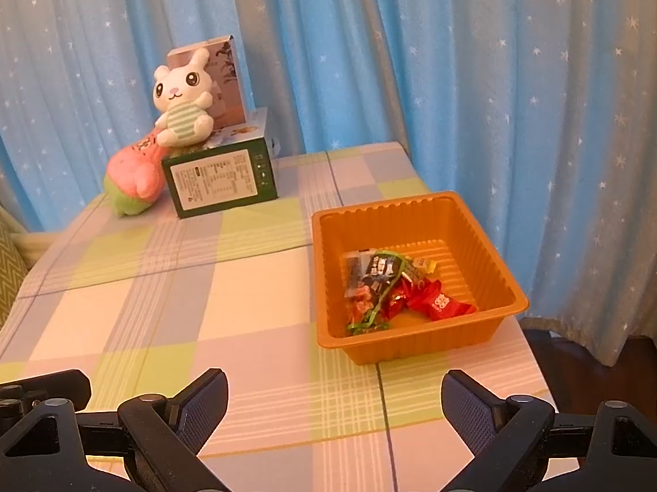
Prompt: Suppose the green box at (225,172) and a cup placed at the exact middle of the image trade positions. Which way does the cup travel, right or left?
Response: left

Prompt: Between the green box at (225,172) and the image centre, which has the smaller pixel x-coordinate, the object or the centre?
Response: the object

